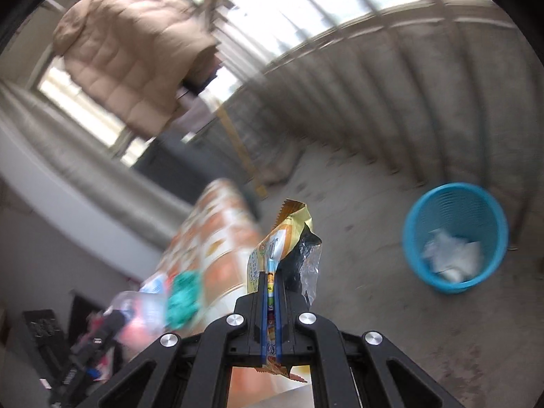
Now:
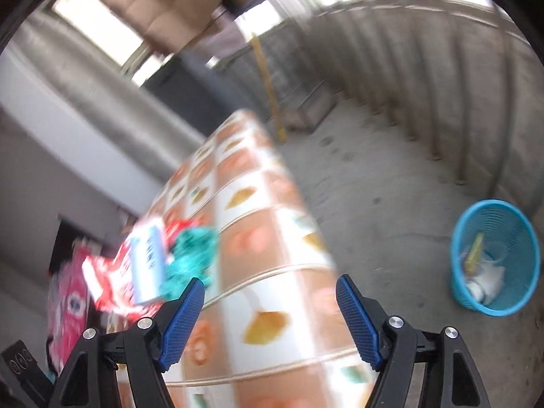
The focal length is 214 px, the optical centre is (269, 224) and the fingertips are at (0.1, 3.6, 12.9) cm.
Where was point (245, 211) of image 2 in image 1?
[217, 256]
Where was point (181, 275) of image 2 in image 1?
[178, 304]
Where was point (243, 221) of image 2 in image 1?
[216, 262]
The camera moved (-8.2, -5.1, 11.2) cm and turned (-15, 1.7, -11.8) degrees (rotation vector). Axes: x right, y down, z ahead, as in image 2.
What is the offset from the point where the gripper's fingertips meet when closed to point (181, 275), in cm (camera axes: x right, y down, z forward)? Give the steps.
Same point in image 1: (178, 304)
Lens distortion: too large to triangulate
Depth by eye ≈ 24.3 cm
Right of the camera ≈ -10.7 cm
Down from the camera ≈ 6.3 cm
From the fingertips = (right, down, depth) − fingertips = (-10.7, 6.3, 24.3) − (0.1, 3.6, 12.9) = (-10.8, 2.7, 11.4) cm
Is that point where the fingertips would close? no
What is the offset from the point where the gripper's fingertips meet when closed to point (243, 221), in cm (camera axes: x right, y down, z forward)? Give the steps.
Same point in image 1: (216, 262)
Lens distortion: too large to triangulate
Depth by eye ≈ 28.8 cm
Right of the camera = (x − centre x) × depth / focal length = (243 − 269) × 28.8 / 214 = -3.5 cm
Down from the camera = (y − centre y) × depth / focal length = (221 − 224) × 28.8 / 214 = -0.4 cm
From the fingertips = (right, down, depth) − fingertips = (-3.5, -0.4, 28.8) − (0.1, 3.6, 12.9) = (-3.6, -4.0, 15.9) cm
Is that point where the fingertips would close? no
